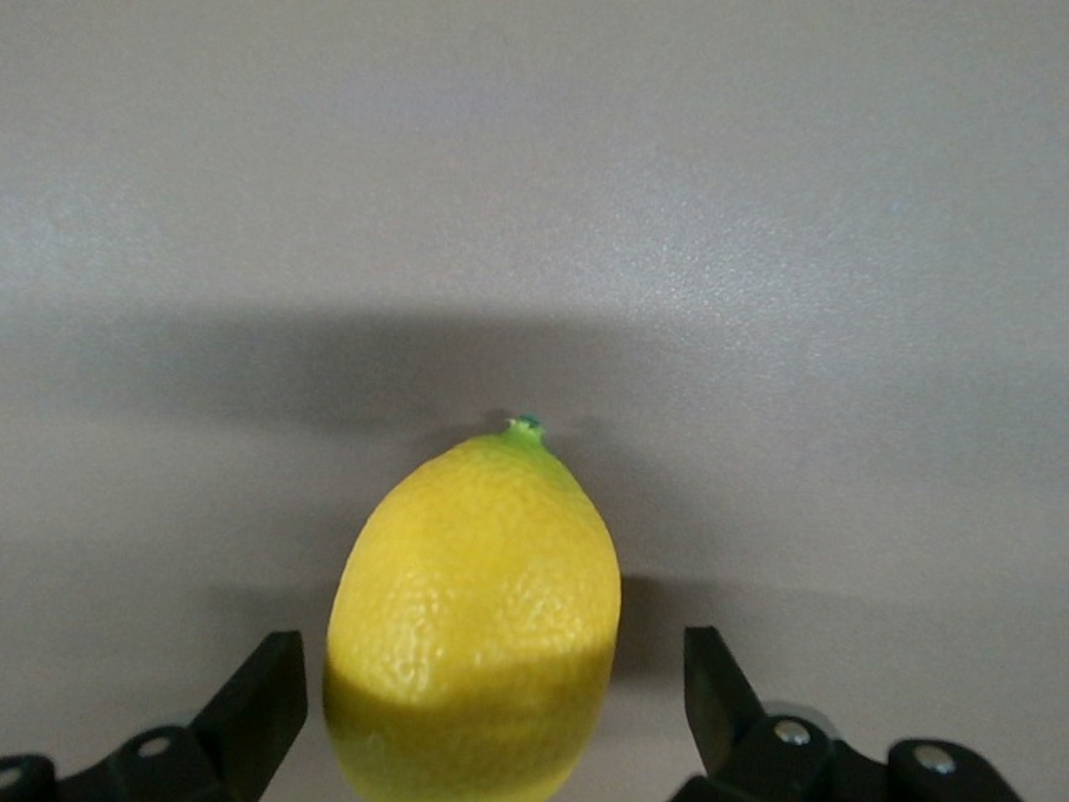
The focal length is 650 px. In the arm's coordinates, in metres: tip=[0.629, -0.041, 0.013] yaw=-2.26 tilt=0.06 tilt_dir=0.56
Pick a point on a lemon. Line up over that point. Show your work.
Lemon: pixel (476, 614)
Where the gripper would land: (496, 638)
Offset right in the image ≈ 0.001 m
Offset up in the image ≈ 0.022 m
Image right, in the arm's axes = (cos(yaw), sin(yaw)) = (cos(-2.26), sin(-2.26)) = (-0.636, -0.772)
Image up, in the arm's axes = (-sin(yaw), cos(yaw)) = (0.772, -0.636)
Move = offset right * image right + offset up * image up = 0.001 * (-0.636, -0.772) + 0.022 * (0.772, -0.636) = (0.016, -0.015) m
New position = tip + move = (0.629, -0.041) + (0.016, -0.015) = (0.645, -0.056) m
Length of the move = sqrt(0.016^2 + (-0.015)^2) = 0.022 m
Lined up already (within 0.02 m)? 0.022 >= 0.02, so no
